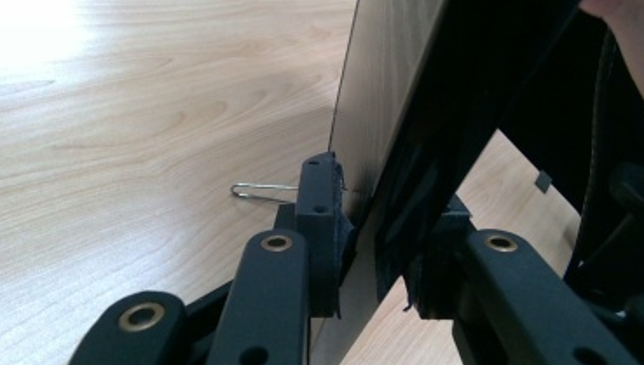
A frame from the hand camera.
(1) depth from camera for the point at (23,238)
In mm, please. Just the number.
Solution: 220
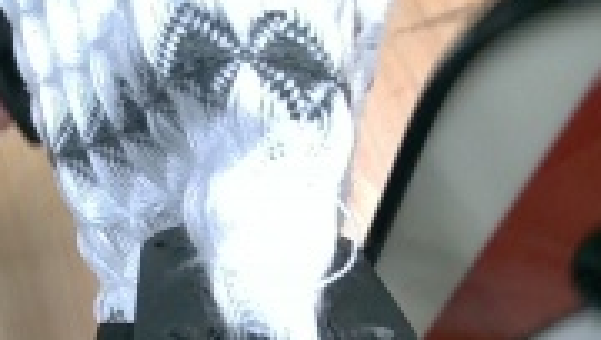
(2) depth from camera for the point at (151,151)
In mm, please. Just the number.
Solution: 94
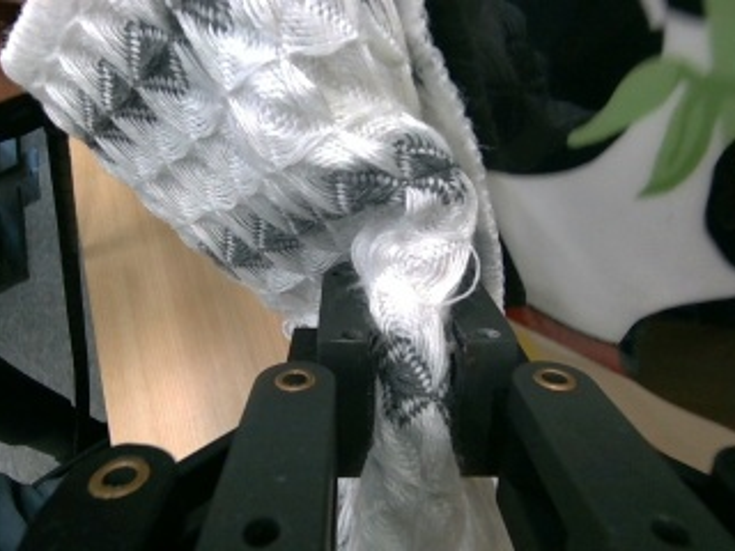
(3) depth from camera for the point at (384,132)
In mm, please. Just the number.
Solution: 82
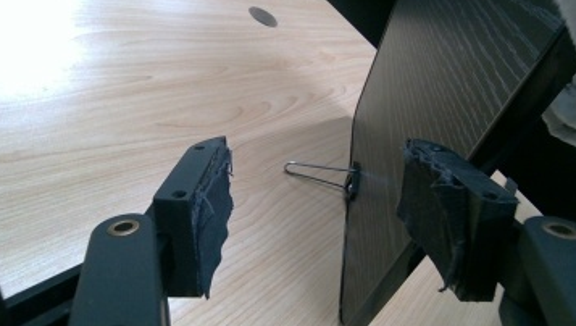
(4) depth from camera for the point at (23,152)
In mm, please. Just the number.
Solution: 226
